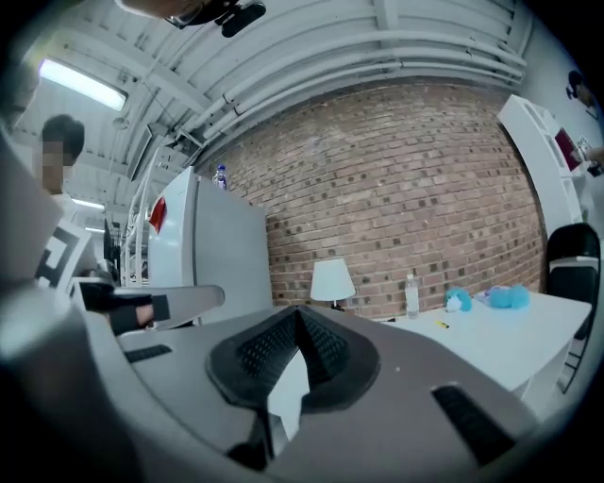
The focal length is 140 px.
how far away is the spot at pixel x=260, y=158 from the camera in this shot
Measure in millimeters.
1110 mm

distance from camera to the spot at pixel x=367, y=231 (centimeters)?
73 cm

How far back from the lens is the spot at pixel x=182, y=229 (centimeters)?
40 cm

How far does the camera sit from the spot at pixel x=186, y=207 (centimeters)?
42 cm

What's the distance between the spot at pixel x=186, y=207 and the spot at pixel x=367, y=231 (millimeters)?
831 mm

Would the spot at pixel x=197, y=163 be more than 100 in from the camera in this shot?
no

